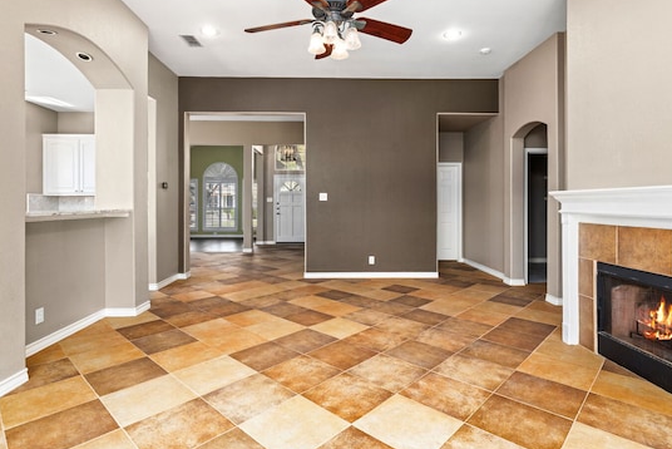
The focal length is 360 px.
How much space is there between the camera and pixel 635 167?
8.07ft

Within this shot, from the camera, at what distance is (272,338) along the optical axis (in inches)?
123

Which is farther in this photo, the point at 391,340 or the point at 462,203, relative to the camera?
the point at 462,203

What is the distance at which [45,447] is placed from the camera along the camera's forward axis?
1.73 m

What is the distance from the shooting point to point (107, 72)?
3296 mm

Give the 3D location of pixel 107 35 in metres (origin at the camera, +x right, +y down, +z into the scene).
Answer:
(-2.03, -1.67, 3.10)

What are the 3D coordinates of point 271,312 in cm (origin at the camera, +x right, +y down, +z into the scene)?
(-68, 93, 384)

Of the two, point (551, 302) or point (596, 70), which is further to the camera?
point (551, 302)

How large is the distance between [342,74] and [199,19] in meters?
2.27

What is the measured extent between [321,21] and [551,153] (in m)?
3.12

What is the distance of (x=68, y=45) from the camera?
2.90m

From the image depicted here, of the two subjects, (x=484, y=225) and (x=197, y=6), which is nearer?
(x=197, y=6)

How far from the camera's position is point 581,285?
302 cm

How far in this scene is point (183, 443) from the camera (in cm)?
176

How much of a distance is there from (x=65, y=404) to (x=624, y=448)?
2.91 meters

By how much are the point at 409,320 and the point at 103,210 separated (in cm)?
316

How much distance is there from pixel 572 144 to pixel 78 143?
24.1ft

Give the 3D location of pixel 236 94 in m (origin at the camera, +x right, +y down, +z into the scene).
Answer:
(-1.53, -2.00, 5.43)

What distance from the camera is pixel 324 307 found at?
404cm

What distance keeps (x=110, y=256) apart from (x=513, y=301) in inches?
175

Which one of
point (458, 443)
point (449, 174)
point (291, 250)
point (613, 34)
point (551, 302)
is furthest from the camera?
point (291, 250)

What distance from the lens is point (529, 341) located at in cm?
308

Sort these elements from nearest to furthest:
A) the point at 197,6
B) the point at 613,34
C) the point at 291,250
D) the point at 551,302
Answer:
the point at 613,34, the point at 197,6, the point at 551,302, the point at 291,250
